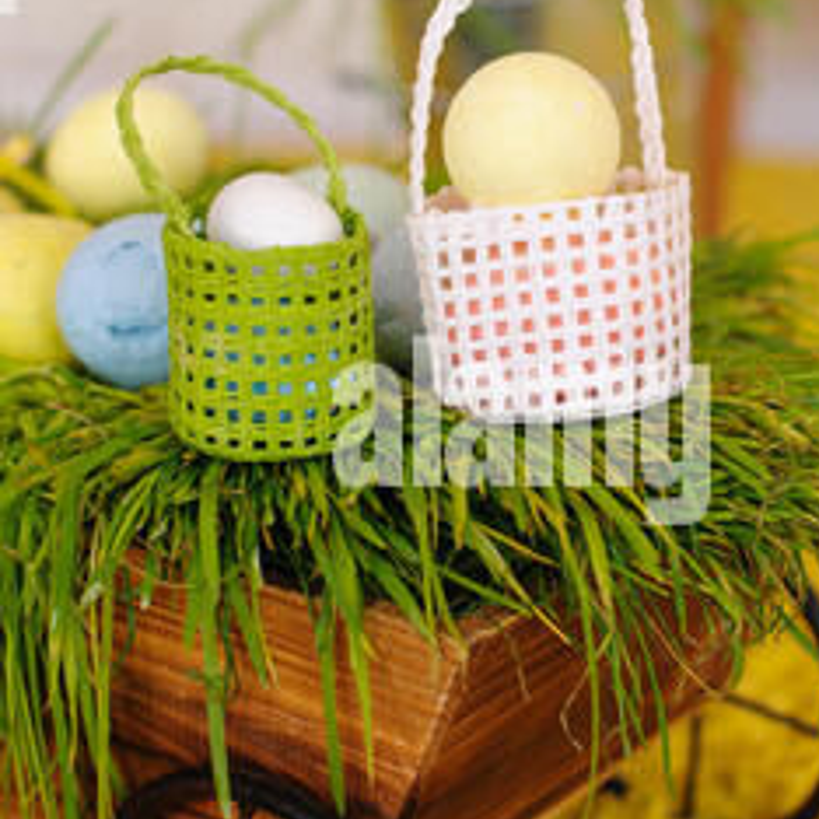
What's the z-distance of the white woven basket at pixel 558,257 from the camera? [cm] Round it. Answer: The camera is 74 cm from the white woven basket at pixel 558,257.
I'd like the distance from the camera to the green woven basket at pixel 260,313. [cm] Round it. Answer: I'd say 73 cm.
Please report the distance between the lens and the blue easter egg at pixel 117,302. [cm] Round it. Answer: Roughly 78 cm from the viewpoint.
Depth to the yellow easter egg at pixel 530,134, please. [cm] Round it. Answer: Looks like 75 cm.
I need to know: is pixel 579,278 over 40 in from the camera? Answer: no
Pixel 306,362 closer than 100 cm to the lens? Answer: yes
